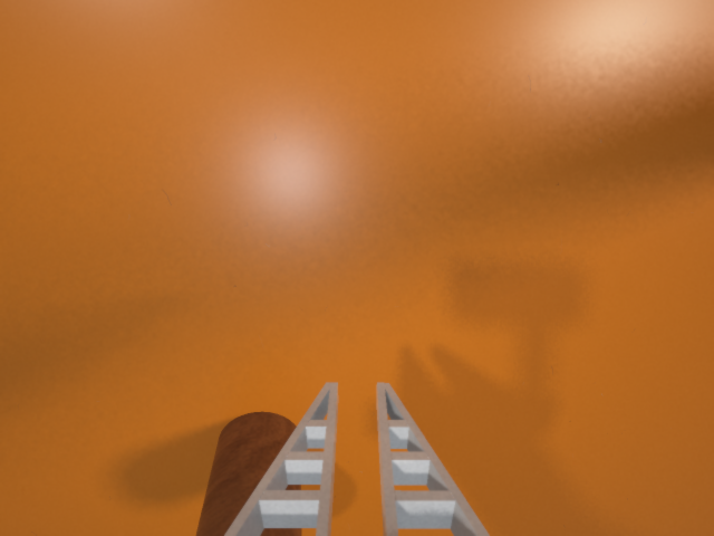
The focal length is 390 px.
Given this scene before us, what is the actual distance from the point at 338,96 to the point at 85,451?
0.760 feet

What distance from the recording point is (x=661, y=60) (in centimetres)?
17.4

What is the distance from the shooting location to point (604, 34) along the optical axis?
16.6 cm

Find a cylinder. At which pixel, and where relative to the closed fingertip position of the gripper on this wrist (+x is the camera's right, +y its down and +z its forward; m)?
(243, 470), offset (-0.055, 0.061, 0.074)

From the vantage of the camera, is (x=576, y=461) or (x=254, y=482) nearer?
(x=254, y=482)

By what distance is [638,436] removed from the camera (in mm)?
276

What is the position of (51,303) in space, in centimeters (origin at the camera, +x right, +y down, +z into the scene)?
(-14.1, 1.6, 18.1)

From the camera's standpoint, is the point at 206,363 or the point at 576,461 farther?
the point at 576,461

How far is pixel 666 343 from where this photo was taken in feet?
0.800

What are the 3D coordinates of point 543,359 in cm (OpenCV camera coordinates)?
(11.3, 5.5, 23.5)

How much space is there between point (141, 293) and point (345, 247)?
0.325ft

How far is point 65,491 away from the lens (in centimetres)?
22.6

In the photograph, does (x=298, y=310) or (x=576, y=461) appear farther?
(x=576, y=461)

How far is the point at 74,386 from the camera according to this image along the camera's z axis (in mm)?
200

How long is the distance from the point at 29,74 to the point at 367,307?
168mm

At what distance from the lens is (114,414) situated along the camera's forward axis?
0.688 feet

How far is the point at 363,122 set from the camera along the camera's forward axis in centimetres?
16.7

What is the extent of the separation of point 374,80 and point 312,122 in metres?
0.030
